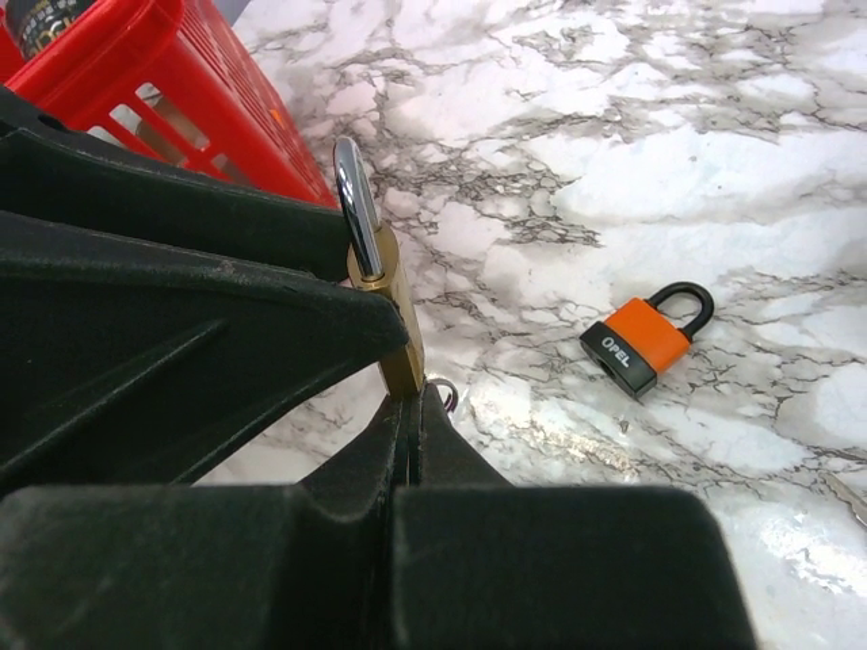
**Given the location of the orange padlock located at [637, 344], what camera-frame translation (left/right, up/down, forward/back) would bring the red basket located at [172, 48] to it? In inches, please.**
8.7in to the right, then 5.0in down, then 2.7in forward

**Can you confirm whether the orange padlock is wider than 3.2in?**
Nope

